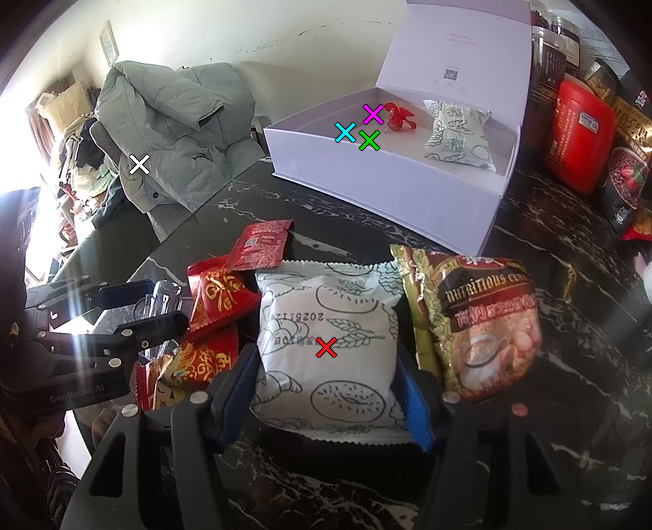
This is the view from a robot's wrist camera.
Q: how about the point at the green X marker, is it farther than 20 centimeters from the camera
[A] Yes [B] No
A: A
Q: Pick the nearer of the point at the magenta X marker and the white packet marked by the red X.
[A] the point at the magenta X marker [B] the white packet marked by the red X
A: B
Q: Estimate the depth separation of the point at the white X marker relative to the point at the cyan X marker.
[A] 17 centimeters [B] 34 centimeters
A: A
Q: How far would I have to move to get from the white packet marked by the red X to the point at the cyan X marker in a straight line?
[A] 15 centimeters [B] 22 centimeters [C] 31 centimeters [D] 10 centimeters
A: C
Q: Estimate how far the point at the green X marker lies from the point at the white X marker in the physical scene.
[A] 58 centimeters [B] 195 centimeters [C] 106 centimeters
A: A
